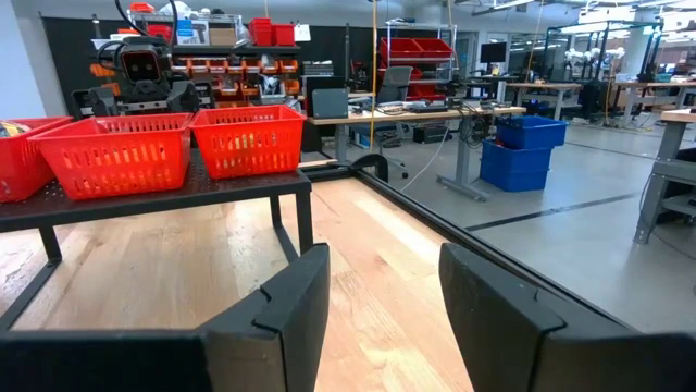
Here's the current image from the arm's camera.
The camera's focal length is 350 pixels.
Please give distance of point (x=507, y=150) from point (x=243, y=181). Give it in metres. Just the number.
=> 3.202
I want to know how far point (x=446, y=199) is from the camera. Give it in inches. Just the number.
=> 120.6
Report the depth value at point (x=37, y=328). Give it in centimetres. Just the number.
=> 35.0
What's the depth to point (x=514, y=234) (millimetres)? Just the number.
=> 2400
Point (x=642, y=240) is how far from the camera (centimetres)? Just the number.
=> 223.8
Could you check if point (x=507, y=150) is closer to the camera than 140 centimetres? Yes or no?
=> no
